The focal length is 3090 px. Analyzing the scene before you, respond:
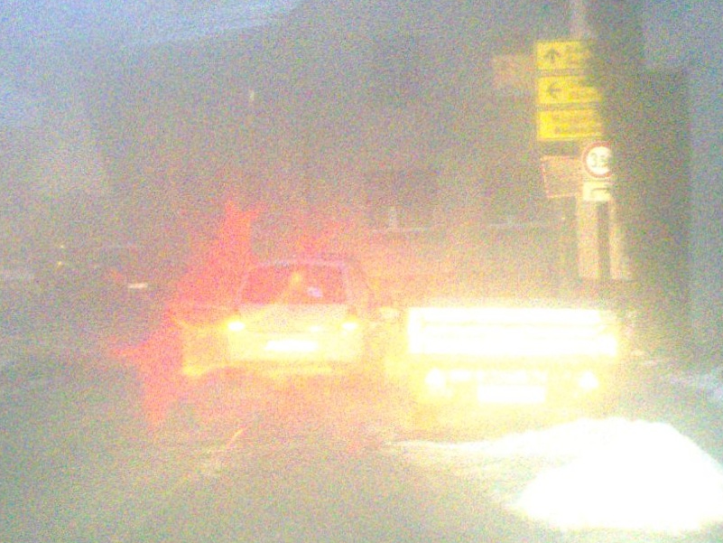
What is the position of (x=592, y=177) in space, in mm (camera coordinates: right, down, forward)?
(3576, -1438, 47993)

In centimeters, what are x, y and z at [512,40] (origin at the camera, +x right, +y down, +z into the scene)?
(233, -355, 4800)

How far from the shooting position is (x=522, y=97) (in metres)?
48.0

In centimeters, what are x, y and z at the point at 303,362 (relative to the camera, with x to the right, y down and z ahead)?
(-62, 99, 3356)

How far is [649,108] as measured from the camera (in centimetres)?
4785

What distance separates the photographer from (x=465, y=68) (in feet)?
157

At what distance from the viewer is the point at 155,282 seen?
246 feet

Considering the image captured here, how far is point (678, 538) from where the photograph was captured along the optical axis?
16413 mm

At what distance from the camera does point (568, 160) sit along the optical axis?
54677 millimetres

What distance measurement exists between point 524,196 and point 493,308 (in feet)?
76.9

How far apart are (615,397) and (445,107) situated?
77.3 feet

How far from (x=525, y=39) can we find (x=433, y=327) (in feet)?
77.4

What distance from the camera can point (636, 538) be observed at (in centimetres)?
1660

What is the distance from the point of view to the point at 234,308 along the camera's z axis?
1327 inches

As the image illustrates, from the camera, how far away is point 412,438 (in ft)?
80.2
